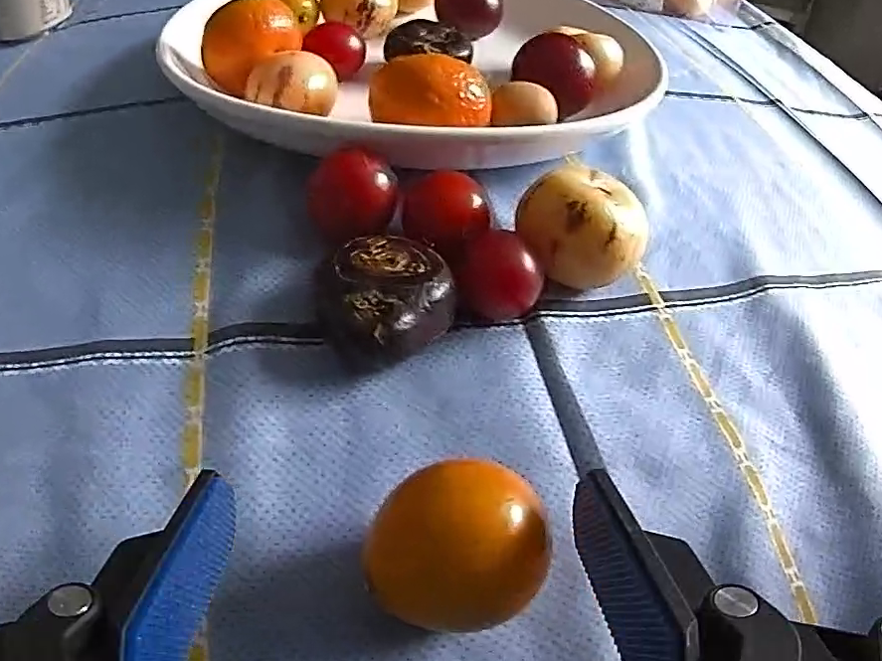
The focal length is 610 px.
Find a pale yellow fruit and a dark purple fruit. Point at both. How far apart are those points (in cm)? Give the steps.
Pale yellow fruit: at (583, 228), depth ≈ 18.0 cm
Dark purple fruit: at (386, 292), depth ≈ 17.1 cm
Difference in the image plane ≈ 6.3 cm
Depth difference = 18.0 - 17.1 = 0.9 cm
Total distance = √(difference in the image plane² + depth difference²) = √(6.3² + 0.9²) = 6.4 cm
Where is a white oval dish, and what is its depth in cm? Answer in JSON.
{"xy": [225, 98], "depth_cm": 20.9}
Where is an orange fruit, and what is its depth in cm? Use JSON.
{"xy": [456, 543], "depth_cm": 10.9}
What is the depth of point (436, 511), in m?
0.113
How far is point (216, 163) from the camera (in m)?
0.247
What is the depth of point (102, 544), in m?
0.134
